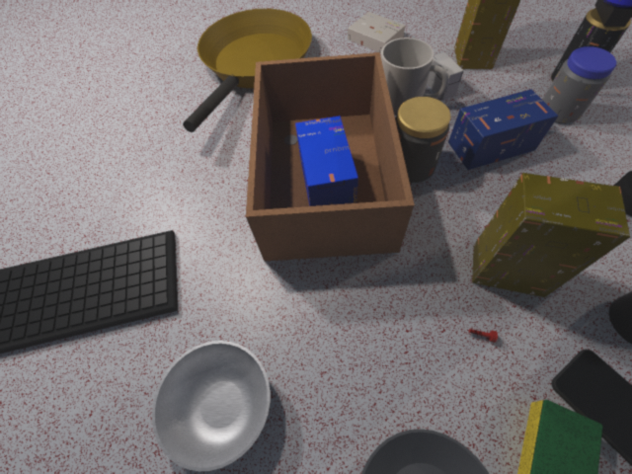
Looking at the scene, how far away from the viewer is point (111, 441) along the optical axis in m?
0.416

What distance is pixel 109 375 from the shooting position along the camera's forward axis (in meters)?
0.454

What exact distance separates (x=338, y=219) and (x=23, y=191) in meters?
0.575

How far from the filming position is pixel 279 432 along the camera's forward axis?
411 millimetres

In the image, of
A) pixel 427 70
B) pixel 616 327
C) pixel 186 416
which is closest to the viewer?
pixel 186 416

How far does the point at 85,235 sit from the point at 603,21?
0.895 m

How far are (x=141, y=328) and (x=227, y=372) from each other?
0.141 m

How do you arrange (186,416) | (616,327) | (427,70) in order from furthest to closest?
1. (427,70)
2. (616,327)
3. (186,416)

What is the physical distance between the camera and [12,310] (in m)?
0.489

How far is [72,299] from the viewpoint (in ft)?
1.625

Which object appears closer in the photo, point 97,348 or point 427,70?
point 97,348

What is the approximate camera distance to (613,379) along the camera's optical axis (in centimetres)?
41.2

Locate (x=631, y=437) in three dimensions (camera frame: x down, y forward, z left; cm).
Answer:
(21.7, 38.2, -34.1)

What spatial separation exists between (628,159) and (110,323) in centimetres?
83.4

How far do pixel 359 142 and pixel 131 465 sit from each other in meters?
0.563

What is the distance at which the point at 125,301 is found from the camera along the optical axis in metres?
0.489

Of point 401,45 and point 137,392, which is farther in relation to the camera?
point 401,45

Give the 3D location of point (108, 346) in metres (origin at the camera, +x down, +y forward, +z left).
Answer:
(0.146, 0.473, 0.278)

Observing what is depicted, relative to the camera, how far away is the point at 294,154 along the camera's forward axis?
624 millimetres

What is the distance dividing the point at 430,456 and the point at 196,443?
0.852 feet

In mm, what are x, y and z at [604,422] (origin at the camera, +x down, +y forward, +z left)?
(205, 391, -319)

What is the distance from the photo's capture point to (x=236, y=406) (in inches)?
16.68
